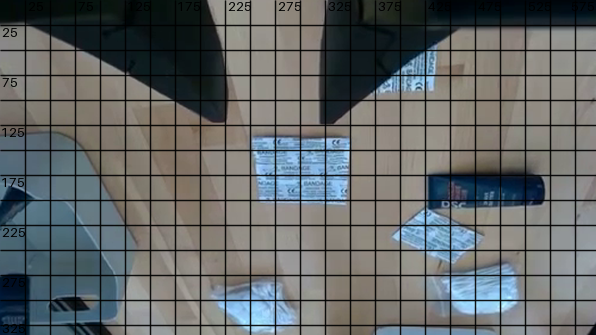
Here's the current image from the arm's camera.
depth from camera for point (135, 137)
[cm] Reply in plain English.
Estimated at 36.0 cm.
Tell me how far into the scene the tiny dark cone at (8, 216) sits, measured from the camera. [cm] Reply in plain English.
About 30.4 cm from the camera.
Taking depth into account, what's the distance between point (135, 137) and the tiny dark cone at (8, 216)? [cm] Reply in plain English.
Best guess: 11.5 cm.
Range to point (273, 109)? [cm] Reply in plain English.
Roughly 33.6 cm from the viewpoint.
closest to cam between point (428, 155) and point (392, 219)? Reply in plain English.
That's point (428, 155).
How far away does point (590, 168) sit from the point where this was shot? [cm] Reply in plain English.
Roughly 36.4 cm from the viewpoint.
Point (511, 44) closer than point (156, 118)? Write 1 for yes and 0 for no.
1
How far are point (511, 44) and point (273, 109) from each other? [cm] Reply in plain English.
Around 19.5 cm, point to point.
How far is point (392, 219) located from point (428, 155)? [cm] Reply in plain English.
I'd say 9.0 cm.
